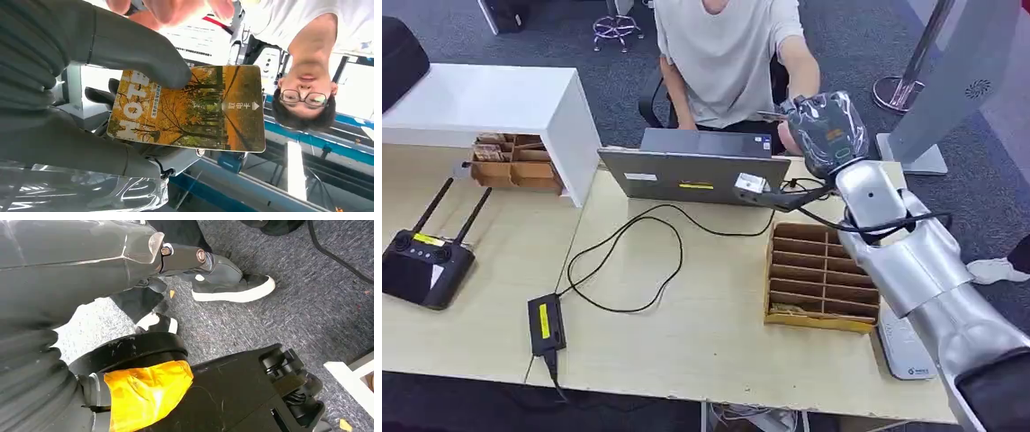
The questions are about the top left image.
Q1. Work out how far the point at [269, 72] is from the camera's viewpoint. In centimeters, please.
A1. About 178.7 centimeters

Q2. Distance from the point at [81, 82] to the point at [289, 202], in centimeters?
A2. About 333.2 centimeters

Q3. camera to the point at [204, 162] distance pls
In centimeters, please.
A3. About 245.7 centimeters

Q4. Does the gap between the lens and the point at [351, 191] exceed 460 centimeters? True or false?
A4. False

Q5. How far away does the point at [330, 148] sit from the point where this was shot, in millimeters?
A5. About 3795 millimeters

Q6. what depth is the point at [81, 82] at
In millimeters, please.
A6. About 3062 millimeters

